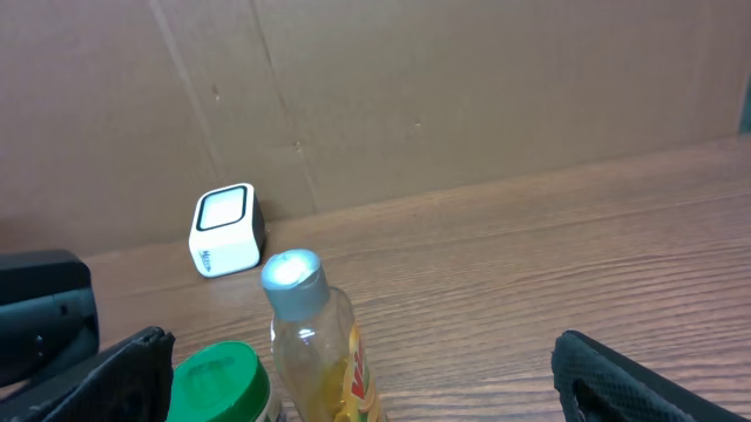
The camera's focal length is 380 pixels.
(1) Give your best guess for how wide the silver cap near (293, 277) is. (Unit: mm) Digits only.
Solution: 29
